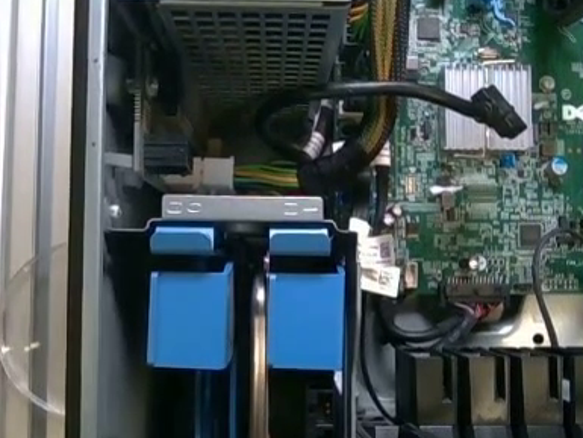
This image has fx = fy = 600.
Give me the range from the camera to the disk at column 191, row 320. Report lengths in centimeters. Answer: Around 16 cm
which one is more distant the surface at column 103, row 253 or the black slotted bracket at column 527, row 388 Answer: The black slotted bracket at column 527, row 388
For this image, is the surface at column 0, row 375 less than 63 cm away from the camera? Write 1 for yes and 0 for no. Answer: 1
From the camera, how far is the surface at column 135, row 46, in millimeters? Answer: Around 179 mm
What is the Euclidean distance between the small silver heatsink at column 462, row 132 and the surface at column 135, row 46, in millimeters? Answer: Around 182 mm
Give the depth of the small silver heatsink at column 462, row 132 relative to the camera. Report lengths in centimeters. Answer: Around 30 cm
